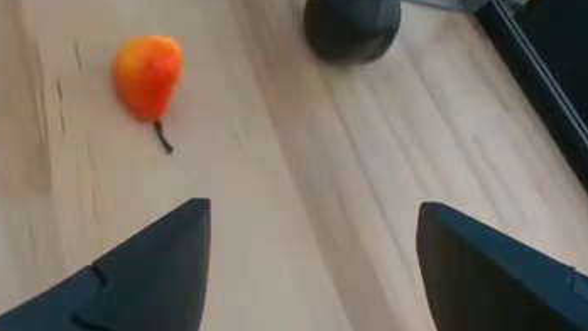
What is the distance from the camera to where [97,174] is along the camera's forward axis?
0.207m

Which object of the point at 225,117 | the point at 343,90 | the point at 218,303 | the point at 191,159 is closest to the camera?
the point at 218,303

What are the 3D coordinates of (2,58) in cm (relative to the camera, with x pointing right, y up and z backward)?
(-11.5, 4.2, -20.9)

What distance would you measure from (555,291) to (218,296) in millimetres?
156

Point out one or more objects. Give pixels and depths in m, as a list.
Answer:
- black ball (350, 17): 0.304 m

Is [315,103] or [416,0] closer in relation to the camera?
[315,103]

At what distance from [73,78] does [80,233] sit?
0.069 metres

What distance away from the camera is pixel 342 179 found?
281mm

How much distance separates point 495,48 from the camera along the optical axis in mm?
475

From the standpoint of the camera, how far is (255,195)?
0.803 feet

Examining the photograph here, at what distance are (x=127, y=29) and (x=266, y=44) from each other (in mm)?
81

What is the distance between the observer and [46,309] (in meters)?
0.063

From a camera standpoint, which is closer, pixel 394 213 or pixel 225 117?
pixel 225 117

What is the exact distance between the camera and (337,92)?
0.316m

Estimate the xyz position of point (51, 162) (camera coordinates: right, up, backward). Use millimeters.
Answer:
(-90, 1, -199)

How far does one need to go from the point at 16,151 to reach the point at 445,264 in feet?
0.530

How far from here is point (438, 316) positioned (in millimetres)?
99

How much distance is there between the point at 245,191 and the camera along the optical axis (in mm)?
242
